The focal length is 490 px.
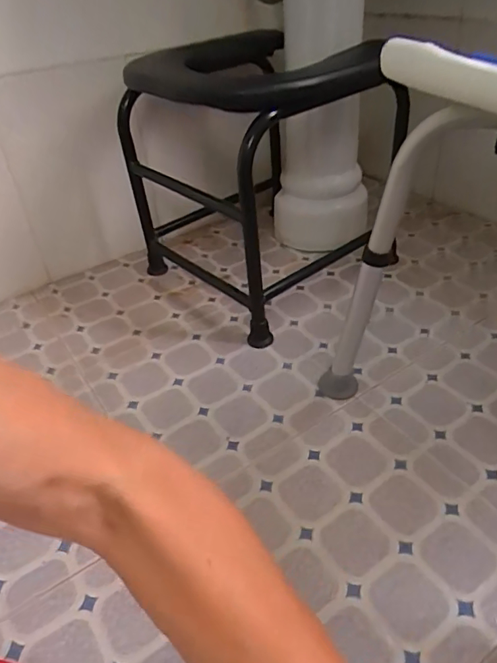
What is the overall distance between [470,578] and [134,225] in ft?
2.860

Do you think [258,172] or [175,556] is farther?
[258,172]

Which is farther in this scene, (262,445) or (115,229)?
(115,229)

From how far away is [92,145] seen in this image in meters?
1.001

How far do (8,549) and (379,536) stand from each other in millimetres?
417

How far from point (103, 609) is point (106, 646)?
0.119 ft

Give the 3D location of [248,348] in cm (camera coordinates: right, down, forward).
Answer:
(-0.1, 2.7, 78.5)

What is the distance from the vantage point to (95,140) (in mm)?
991

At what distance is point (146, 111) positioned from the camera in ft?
3.453

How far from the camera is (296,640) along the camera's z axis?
244 millimetres

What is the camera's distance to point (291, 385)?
71.7cm

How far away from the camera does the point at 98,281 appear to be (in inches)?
39.29

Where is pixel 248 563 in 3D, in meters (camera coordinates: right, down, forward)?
(0.000, 0.123, 0.261)

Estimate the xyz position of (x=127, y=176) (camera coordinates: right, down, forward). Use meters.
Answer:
(-0.247, -0.316, 1.004)

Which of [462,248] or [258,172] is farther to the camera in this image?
[258,172]

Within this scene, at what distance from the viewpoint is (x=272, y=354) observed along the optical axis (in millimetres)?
775

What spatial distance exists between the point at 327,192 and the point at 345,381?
40.7 cm

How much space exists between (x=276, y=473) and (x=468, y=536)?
0.220 m

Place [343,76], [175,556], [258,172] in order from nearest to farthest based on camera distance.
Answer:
[175,556], [343,76], [258,172]

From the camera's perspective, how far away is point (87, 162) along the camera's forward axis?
1.032 m

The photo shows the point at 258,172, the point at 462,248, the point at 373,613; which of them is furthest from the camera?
the point at 258,172

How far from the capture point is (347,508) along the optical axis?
1.841 feet

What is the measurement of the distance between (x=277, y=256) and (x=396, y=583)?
0.687 metres
